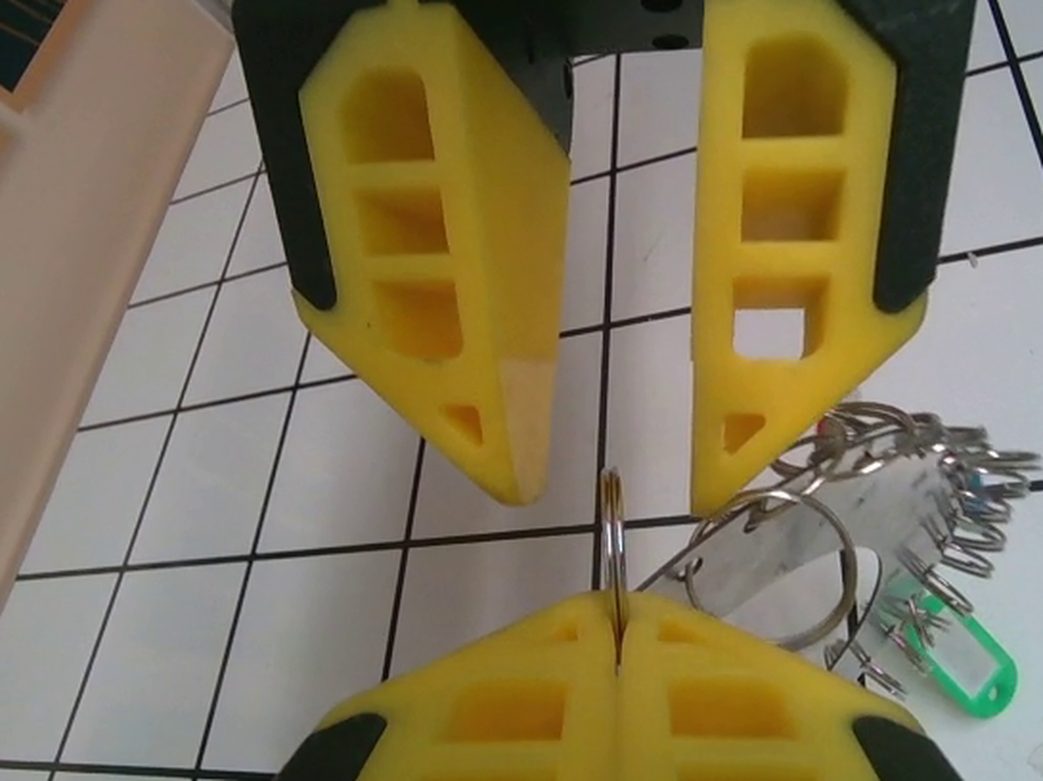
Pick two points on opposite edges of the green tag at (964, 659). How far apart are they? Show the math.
Real size: about 2.4 cm
Opposite edges: (938, 684), (992, 635)
Apparent size = sqrt((992 - 938)^2 + (684 - 635)^2) = 73 px
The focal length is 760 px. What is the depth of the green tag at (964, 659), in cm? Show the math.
Depth = focal length * real size / apparent size = 760 * 2.4 / 73 = 25.0 cm
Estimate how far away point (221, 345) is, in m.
0.49
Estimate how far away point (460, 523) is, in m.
0.35
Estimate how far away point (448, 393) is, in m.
0.10
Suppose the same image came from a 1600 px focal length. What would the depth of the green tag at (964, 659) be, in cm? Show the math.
Depth = focal length * real size / apparent size = 1600 * 2.4 / 73 = 52.6 cm
